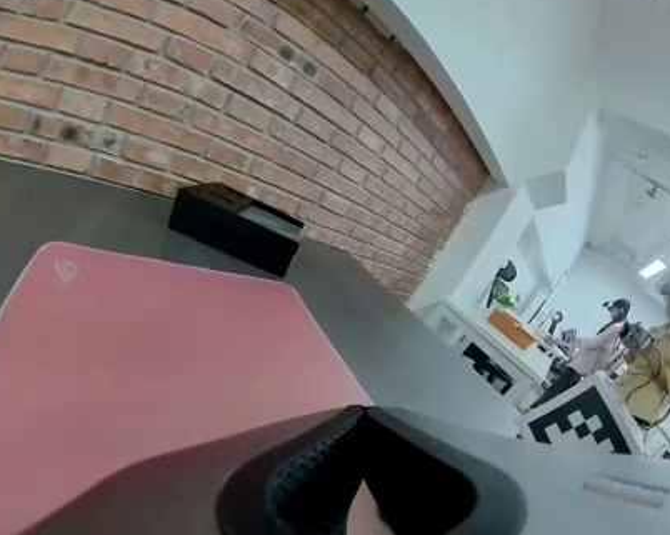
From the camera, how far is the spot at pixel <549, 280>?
About 282.2 centimeters.

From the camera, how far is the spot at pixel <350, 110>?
About 68.6 centimeters.

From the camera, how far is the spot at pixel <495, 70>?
About 66.0 centimeters.

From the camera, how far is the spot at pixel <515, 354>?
About 86.4 centimeters.

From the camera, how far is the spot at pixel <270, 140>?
About 63.0 centimeters.

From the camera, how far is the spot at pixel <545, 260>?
About 220.9 centimeters.

